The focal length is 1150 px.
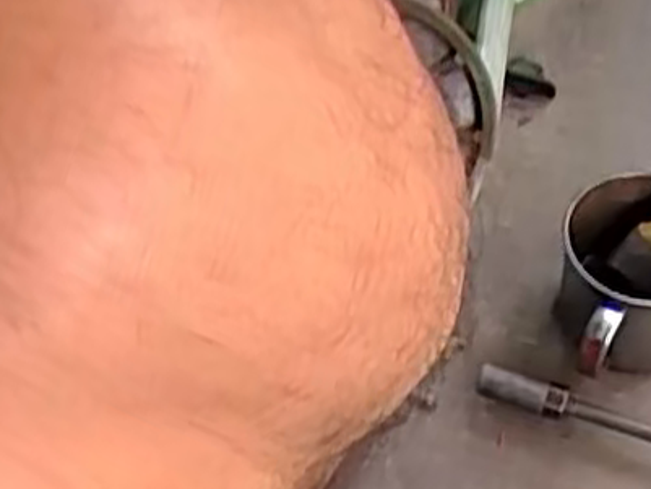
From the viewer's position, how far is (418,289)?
0.639ft

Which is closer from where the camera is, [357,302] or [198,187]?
[198,187]

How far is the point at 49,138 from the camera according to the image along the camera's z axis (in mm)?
149

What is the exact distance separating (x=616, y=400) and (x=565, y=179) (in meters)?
0.173

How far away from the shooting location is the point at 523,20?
784mm

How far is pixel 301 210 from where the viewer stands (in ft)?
0.552

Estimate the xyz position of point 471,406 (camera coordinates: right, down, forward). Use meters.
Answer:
(0.080, 0.089, 0.635)

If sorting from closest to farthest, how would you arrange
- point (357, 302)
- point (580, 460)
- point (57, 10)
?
point (57, 10), point (357, 302), point (580, 460)

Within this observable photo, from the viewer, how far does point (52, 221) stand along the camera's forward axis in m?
0.151

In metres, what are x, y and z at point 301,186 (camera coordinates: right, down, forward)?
(-0.003, -0.008, 0.167)

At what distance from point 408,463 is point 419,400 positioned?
35 millimetres

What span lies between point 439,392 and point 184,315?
1.592ft

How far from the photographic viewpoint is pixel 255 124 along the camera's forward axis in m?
0.163

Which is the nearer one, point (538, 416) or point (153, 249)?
point (153, 249)

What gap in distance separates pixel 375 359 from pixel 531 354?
468 millimetres

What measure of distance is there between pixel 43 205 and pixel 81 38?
0.022 m

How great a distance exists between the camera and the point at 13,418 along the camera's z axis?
169mm

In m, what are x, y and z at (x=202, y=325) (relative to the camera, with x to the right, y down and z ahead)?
(-0.018, 0.012, 0.169)

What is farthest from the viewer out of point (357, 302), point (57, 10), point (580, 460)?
point (580, 460)

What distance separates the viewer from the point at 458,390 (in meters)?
0.636

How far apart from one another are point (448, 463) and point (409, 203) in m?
0.461

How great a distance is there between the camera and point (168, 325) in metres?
0.165

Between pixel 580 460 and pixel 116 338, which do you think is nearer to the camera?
pixel 116 338
